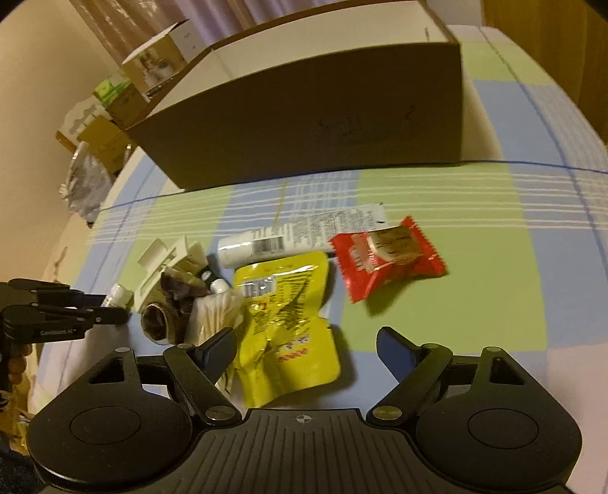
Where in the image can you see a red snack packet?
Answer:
(384, 258)
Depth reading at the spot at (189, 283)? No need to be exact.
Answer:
210mm
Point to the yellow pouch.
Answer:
(288, 323)
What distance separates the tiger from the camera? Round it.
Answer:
can't see any tiger
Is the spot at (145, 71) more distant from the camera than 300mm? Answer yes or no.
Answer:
yes
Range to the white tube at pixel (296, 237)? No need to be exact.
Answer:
223mm
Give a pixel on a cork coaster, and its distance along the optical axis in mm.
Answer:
no cork coaster visible
